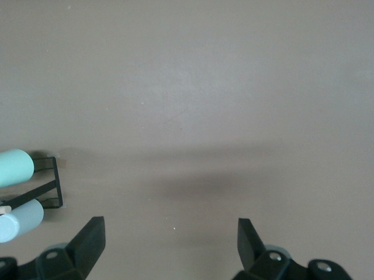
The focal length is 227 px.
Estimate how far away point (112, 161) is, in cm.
56.2
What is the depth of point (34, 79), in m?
0.539
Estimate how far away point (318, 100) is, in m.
0.533
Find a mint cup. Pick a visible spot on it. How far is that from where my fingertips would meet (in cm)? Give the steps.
Where the fingertips would meet: at (173, 223), depth: about 16.4 cm
Mint cup: at (14, 167), depth: about 44.5 cm
Ahead = object depth - fingertip depth = 44.5 - 16.4 = 28.1 cm
Right of the fingertips: about -33.4 cm
Down from the fingertips: about -0.8 cm
Distance = sqrt(ahead^2 + right^2 + down^2) = sqrt(28.1^2 + (-33.4)^2 + (-0.8)^2) = 43.7 cm
